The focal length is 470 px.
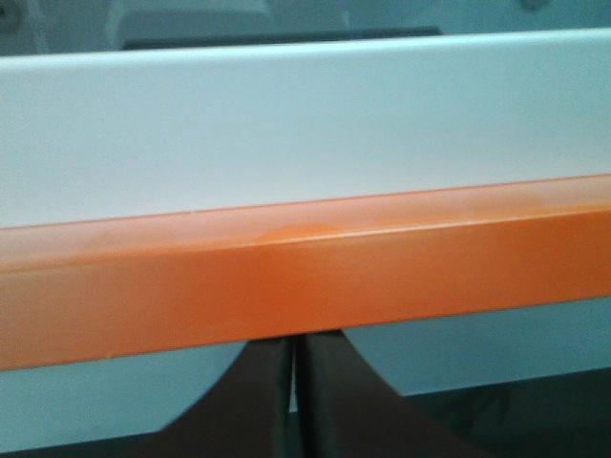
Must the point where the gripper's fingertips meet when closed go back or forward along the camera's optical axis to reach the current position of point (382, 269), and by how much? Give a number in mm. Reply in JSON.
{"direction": "back", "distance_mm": 18}

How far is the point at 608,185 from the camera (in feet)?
0.404

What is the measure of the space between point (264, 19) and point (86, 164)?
0.074 m

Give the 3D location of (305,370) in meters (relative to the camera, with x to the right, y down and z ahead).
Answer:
(0.002, 0.032, 0.091)

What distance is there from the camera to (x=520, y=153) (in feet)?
0.435

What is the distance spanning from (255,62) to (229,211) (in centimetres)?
3.8

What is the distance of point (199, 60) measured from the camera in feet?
0.365

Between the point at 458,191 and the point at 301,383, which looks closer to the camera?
the point at 301,383

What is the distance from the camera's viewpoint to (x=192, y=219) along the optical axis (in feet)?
0.391

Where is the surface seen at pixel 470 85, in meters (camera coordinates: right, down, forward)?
(0.046, -0.032, 0.123)

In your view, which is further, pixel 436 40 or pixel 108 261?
pixel 436 40

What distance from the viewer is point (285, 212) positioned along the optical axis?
120mm

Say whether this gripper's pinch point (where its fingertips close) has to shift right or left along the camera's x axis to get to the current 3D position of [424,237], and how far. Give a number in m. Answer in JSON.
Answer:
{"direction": "right", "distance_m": 0.028}

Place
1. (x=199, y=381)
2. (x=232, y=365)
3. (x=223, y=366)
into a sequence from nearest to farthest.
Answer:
(x=232, y=365) < (x=199, y=381) < (x=223, y=366)

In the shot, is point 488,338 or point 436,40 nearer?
point 436,40

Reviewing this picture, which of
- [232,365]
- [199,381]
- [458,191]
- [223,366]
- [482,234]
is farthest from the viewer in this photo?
[223,366]

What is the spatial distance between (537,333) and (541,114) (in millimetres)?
83

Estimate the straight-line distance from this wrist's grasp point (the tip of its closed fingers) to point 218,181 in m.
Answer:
0.042

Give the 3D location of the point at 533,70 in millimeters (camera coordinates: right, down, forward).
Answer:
(62, -36, 124)

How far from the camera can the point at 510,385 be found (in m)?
0.178

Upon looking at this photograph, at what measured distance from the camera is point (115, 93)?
0.369 feet

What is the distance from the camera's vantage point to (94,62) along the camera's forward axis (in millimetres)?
109

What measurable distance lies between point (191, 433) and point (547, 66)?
121 mm

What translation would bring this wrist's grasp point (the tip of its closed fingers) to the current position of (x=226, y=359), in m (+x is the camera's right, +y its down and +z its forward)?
(-0.022, 0.020, 0.033)

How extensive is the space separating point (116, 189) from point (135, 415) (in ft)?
0.271

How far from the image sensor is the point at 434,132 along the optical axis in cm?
12.7
